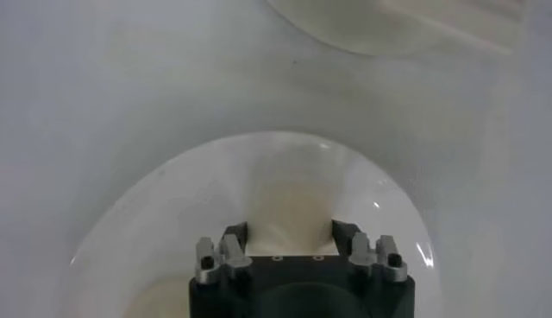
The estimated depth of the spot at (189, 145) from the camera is 23 centimeters.
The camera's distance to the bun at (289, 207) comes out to 25 centimeters.
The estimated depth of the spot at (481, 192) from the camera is 31 centimeters.
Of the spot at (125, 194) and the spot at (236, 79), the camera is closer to the spot at (125, 194).
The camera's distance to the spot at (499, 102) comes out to 31 centimeters.
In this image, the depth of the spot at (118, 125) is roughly 22 centimeters.
